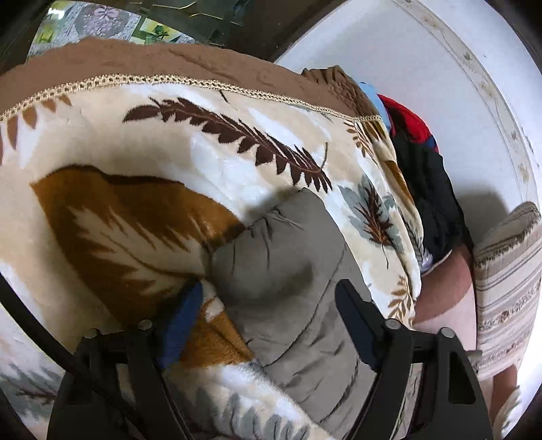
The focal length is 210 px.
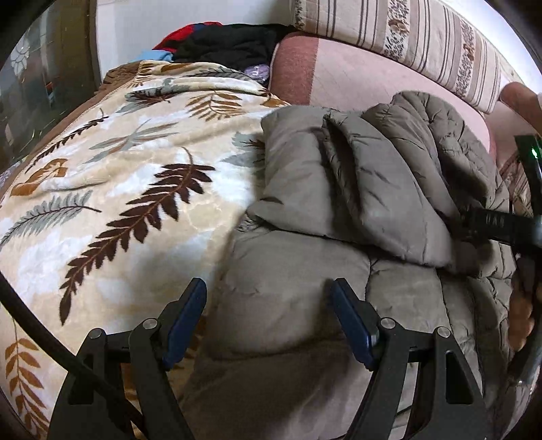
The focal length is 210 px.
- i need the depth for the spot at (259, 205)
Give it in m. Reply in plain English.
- The distance between the lens and the spot at (259, 205) is 0.15 meters.
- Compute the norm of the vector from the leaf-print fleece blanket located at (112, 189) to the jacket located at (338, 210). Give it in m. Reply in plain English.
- The leaf-print fleece blanket located at (112, 189) and the jacket located at (338, 210) are 0.23 meters apart.
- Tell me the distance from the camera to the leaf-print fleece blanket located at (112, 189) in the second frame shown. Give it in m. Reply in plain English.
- The distance between the lens and the leaf-print fleece blanket located at (112, 189) in the second frame shown is 0.18 meters.
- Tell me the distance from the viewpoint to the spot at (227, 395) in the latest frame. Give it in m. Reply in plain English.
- Relative to the camera, the spot at (227, 395) in the latest frame sits at a depth of 0.08 meters.
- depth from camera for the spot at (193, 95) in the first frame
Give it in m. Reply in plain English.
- Relative to the camera, the spot at (193, 95) in the first frame sits at a depth of 0.15 meters.
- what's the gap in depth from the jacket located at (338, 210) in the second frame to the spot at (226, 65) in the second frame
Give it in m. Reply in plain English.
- The distance from the camera to the spot at (226, 65) in the second frame exceeds that to the jacket located at (338, 210) in the second frame by 0.27 meters.
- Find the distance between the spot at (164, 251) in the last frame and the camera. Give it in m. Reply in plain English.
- The spot at (164, 251) in the last frame lies at roughly 0.16 meters from the camera.
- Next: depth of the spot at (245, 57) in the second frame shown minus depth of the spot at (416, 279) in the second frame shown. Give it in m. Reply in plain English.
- The camera's distance to the spot at (245, 57) in the second frame shown is greater than its distance to the spot at (416, 279) in the second frame shown by 0.29 meters.
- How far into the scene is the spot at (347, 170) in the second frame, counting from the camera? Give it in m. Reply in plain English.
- In camera coordinates, the spot at (347, 170) in the second frame has a depth of 0.14 meters.
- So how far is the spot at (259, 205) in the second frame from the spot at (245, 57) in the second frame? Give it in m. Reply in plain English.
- The distance from the spot at (259, 205) in the second frame to the spot at (245, 57) in the second frame is 0.52 meters.
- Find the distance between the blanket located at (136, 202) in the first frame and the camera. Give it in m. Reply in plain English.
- The blanket located at (136, 202) in the first frame lies at roughly 0.10 meters from the camera.
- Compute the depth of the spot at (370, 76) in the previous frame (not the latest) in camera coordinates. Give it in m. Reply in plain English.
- Relative to the camera, the spot at (370, 76) in the previous frame (not the latest) sits at a depth of 0.51 meters.
